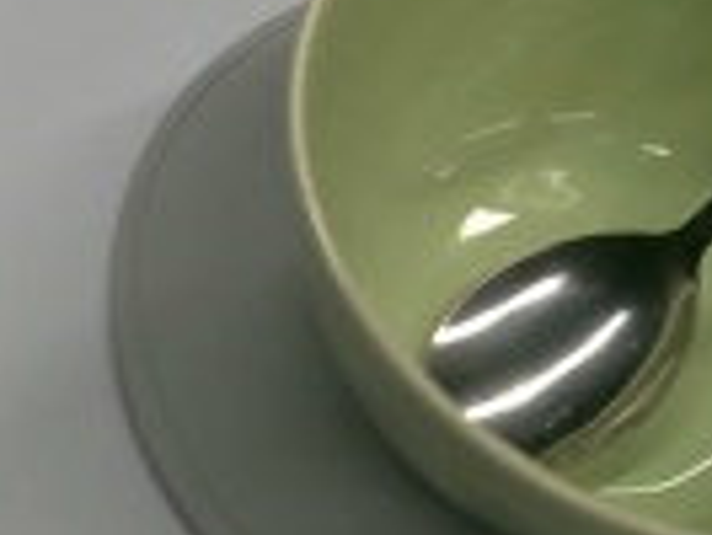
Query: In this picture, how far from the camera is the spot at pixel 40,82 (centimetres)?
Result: 23.9 cm
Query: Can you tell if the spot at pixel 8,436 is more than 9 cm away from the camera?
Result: Yes
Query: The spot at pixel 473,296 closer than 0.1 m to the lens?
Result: No
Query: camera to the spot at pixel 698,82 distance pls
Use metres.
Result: 0.224 m
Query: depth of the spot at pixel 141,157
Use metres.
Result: 0.230 m
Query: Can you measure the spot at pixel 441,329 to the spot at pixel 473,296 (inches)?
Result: 0.3 in
